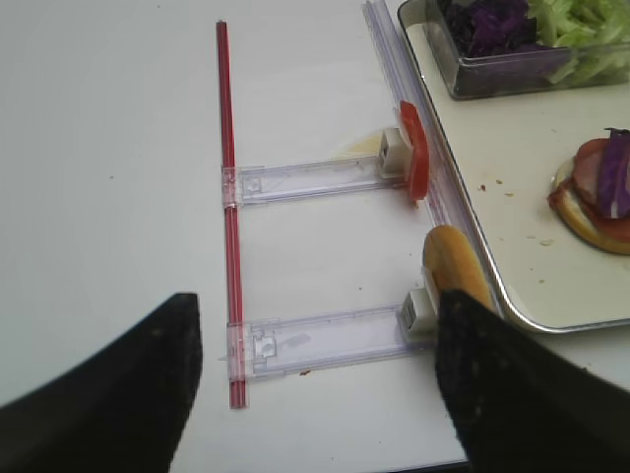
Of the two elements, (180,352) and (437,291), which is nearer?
(180,352)

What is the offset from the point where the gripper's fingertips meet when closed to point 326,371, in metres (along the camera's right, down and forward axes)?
(0.006, 0.078, 0.202)

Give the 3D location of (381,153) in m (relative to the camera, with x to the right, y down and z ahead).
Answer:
(0.055, -0.051, 0.402)

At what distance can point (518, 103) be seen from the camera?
0.45 metres

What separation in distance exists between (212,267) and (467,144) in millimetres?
244

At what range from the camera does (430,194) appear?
1.310 ft

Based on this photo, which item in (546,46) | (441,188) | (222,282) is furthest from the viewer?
(546,46)

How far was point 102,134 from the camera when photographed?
44.5cm

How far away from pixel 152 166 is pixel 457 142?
0.27 m

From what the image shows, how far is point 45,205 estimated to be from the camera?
0.40 metres

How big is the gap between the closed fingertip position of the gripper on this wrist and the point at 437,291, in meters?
0.20

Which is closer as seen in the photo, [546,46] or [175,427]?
[175,427]

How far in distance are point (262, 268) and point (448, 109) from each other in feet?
0.76

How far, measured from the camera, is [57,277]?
1.202ft

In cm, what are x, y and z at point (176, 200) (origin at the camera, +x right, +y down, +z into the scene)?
(-11.6, -1.1, 40.3)

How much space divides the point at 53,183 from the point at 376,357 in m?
0.30

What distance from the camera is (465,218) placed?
1.254ft

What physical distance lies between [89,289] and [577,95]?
45.7 centimetres

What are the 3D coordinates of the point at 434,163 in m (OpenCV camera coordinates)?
(0.101, -0.044, 0.413)

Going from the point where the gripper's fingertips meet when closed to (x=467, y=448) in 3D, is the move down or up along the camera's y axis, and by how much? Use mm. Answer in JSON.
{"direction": "down", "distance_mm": 21}

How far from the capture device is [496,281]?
343mm

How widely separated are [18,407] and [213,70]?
459 mm

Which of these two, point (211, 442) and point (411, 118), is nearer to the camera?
point (211, 442)

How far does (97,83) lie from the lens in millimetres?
483

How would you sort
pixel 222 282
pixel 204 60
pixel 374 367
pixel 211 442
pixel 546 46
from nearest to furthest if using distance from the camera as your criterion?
1. pixel 211 442
2. pixel 374 367
3. pixel 222 282
4. pixel 546 46
5. pixel 204 60

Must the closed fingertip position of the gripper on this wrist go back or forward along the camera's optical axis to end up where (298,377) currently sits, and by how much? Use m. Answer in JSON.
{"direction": "forward", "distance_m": 0.200}

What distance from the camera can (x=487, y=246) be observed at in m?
0.36
